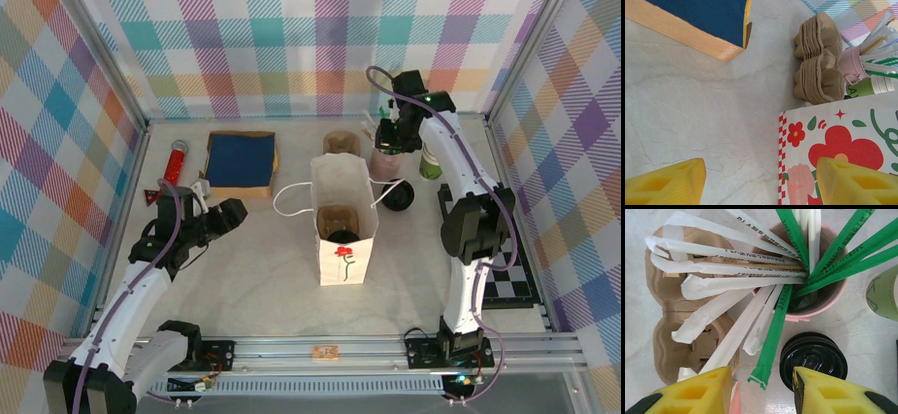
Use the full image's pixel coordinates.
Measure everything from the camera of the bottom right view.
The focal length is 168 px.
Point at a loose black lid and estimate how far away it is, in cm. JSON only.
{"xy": [812, 358], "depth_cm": 24.1}
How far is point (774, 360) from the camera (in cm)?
28.1
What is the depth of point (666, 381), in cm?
22.4
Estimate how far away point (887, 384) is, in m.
0.252
